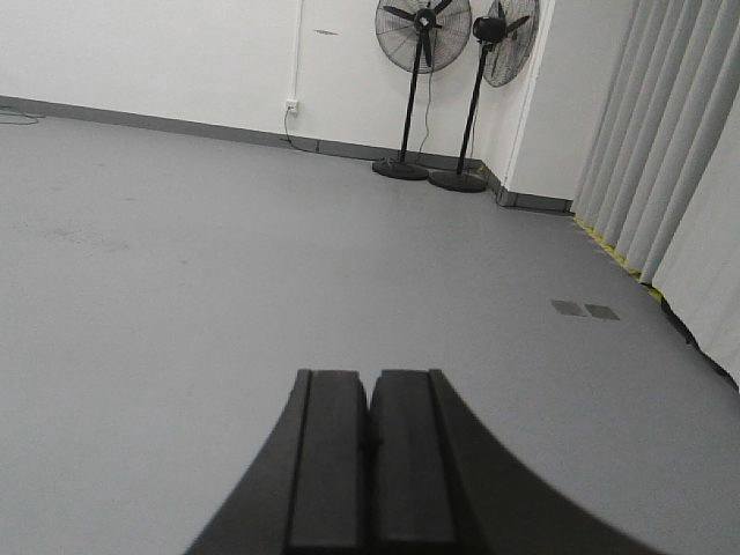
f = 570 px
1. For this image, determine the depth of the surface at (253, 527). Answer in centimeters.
approx. 8.5 cm
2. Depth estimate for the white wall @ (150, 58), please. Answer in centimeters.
approx. 375.4 cm
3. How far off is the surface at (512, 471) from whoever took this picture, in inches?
approx. 3.7 in
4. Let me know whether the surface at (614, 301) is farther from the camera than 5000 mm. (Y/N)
N
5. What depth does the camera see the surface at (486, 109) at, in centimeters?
approx. 383.5 cm
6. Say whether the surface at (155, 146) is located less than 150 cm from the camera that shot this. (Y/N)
N
